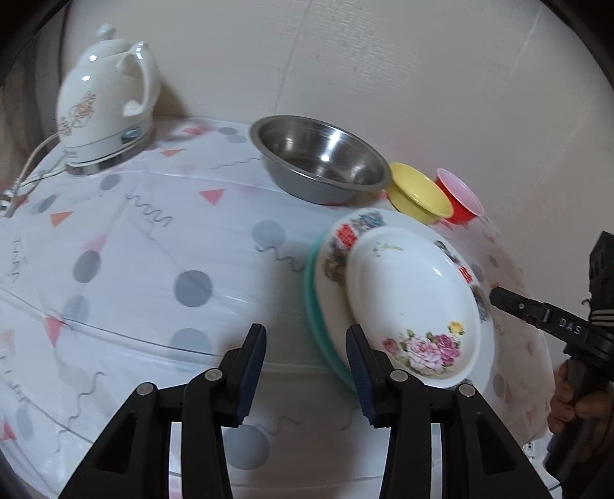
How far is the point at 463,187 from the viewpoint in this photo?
36.6cm

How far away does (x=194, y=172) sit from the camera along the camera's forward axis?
0.230 m

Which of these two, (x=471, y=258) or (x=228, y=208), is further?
(x=471, y=258)

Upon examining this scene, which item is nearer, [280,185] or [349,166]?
[280,185]

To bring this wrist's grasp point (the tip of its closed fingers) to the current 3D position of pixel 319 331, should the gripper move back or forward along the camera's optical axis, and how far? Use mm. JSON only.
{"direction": "forward", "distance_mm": 20}

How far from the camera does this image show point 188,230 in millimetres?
187

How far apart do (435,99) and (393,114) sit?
3.72 inches

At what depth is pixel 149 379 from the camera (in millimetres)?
115

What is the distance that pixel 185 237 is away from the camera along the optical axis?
0.598 ft

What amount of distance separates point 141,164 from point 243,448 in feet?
1.006

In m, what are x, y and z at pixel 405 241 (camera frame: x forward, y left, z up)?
(0.228, -0.103, 0.027)

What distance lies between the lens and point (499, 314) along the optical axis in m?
0.259

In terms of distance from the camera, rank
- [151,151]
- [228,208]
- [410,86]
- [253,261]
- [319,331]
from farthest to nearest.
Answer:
[410,86]
[151,151]
[228,208]
[253,261]
[319,331]

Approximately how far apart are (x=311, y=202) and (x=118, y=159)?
0.259 metres

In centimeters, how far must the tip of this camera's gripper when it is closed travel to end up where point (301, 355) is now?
3.8

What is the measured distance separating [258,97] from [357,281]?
33.3cm

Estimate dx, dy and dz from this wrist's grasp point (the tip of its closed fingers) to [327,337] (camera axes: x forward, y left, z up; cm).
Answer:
(1.4, -1.4, -1.0)

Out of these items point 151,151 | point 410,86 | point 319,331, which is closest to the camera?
point 319,331

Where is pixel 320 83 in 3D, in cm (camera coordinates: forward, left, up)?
(29.1, -2.4, 29.3)

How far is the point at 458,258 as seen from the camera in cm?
23.0

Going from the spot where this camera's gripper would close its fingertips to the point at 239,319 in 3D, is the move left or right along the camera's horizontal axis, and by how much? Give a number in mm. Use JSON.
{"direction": "left", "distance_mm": 47}

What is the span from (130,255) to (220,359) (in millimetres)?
114

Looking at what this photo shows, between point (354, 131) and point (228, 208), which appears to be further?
point (354, 131)

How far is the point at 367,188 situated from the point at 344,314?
5.27 inches

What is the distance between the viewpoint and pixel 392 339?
0.562ft

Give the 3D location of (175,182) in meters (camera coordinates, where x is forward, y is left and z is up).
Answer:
(0.215, 0.141, 0.092)

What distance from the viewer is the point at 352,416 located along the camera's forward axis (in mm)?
139
